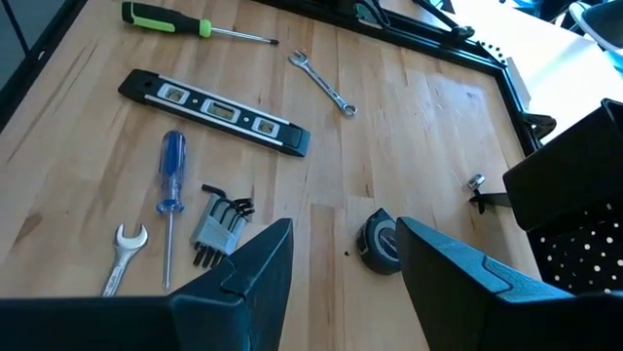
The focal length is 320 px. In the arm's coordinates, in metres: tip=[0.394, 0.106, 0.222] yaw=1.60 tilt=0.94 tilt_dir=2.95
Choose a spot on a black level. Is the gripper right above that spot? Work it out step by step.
Black level: at (215, 111)
Where the gripper would land: (257, 318)
Offset right in the picture: about -0.076 m
Offset up in the picture: about 0.224 m
Picture right, in the arm's axes = (cos(yaw), sin(yaw)) = (cos(1.60), sin(1.60)) = (-0.029, 1.000)
Picture up, in the arm's axes = (-sin(yaw), cos(yaw)) = (-1.000, -0.029)
Move = offset right * picture right + offset up * picture up = -0.076 * (-0.029, 1.000) + 0.224 * (-1.000, -0.029) = (-0.222, -0.082) m
New position = tip + move = (0.394, 0.106) + (-0.222, -0.082) = (0.172, 0.024) m
Distance to move = sqrt((-0.222)^2 + (-0.082)^2) = 0.237 m
Lined up (within 0.02 m)? 0.237 >= 0.02, so no
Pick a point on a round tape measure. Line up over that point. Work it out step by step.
Round tape measure: at (379, 243)
Where the gripper would land: (257, 318)
Offset right in the picture: about 0.119 m
Offset up in the picture: about 0.077 m
Picture right, in the arm's axes = (cos(yaw), sin(yaw)) = (cos(1.60), sin(1.60)) = (-0.029, 1.000)
Picture up, in the arm's axes = (-sin(yaw), cos(yaw)) = (-1.000, -0.029)
Move = offset right * picture right + offset up * picture up = 0.119 * (-0.029, 1.000) + 0.077 * (-1.000, -0.029) = (-0.080, 0.117) m
New position = tip + move = (0.394, 0.106) + (-0.080, 0.117) = (0.314, 0.223) m
Distance to move = sqrt((-0.080)^2 + 0.117^2) = 0.142 m
Lined up before moving (within 0.02 m)? 0.142 >= 0.02, so no
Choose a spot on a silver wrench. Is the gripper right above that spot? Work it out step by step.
Silver wrench: at (321, 83)
Where the gripper would land: (257, 318)
Offset right in the picture: about 0.062 m
Offset up in the picture: about 0.330 m
Picture right, in the arm's axes = (cos(yaw), sin(yaw)) = (cos(1.60), sin(1.60)) = (-0.029, 1.000)
Picture up, in the arm's axes = (-sin(yaw), cos(yaw)) = (-1.000, -0.029)
Move = offset right * picture right + offset up * picture up = 0.062 * (-0.029, 1.000) + 0.330 * (-1.000, -0.029) = (-0.332, 0.052) m
New position = tip + move = (0.394, 0.106) + (-0.332, 0.052) = (0.062, 0.158) m
Distance to move = sqrt((-0.332)^2 + 0.052^2) = 0.336 m
Lined up (within 0.02 m)? 0.336 >= 0.02, so no
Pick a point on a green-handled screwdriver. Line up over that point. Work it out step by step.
Green-handled screwdriver: at (185, 22)
Where the gripper would land: (257, 318)
Offset right in the picture: about -0.141 m
Offset up in the picture: about 0.359 m
Picture right, in the arm's axes = (cos(yaw), sin(yaw)) = (cos(1.60), sin(1.60)) = (-0.029, 1.000)
Picture up, in the arm's axes = (-sin(yaw), cos(yaw)) = (-1.000, -0.029)
Move = offset right * picture right + offset up * picture up = -0.141 * (-0.029, 1.000) + 0.359 * (-1.000, -0.029) = (-0.355, -0.151) m
New position = tip + move = (0.394, 0.106) + (-0.355, -0.151) = (0.039, -0.045) m
Distance to move = sqrt((-0.355)^2 + (-0.151)^2) = 0.386 m
Lined up before moving (within 0.02 m)? 0.386 >= 0.02, so no
